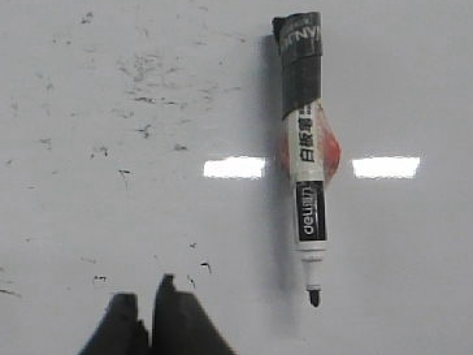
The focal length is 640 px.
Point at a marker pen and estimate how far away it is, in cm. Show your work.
Location: (299, 30)
Edges: (296, 14), (314, 306)
Apparent size = √((314 − 296)² + (306 − 14)²) = 293 px
True size ≈ 13.9 cm
Distance from the camera = focal length × true size / apparent size = 640 × 13.9 / 293 = 30.4 cm
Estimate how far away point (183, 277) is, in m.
0.323
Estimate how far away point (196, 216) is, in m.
0.325
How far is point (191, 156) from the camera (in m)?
0.326
